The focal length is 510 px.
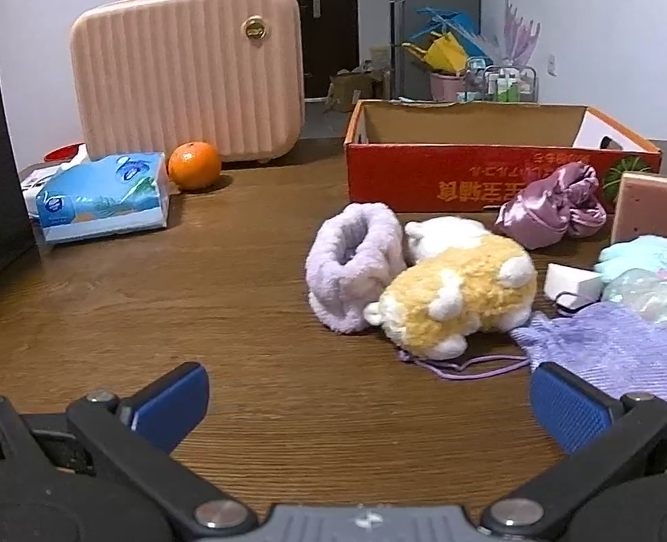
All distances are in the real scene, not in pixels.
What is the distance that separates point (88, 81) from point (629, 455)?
688 millimetres

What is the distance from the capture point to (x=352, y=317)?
325 millimetres

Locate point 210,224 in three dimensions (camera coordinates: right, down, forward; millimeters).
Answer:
(-125, -47, 503)

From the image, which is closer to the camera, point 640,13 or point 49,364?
point 49,364

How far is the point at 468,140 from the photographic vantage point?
0.67m

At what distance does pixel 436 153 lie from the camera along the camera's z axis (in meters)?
0.46

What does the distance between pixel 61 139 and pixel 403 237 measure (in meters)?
3.07

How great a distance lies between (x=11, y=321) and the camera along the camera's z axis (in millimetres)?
358

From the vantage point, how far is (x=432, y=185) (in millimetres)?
477

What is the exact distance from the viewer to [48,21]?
239.0cm

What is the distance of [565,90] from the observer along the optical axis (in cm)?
172.4

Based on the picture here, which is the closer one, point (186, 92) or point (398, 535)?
point (398, 535)

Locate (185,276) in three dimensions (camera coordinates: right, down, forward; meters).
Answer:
(-0.124, 0.005, 0.411)

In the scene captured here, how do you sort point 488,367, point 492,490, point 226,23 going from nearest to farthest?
point 492,490, point 488,367, point 226,23

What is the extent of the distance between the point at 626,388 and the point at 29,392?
349 millimetres

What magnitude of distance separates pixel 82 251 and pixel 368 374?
1.080ft

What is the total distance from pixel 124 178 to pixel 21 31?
114.35 inches

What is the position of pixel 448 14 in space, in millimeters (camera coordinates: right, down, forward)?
(633, -1447, 2544)

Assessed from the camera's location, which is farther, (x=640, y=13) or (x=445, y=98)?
(x=445, y=98)

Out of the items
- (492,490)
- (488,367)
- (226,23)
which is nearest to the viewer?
(492,490)

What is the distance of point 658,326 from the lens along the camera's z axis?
0.773 feet

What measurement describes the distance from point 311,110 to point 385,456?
4.46 m

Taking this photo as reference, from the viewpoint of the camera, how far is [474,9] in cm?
279.0
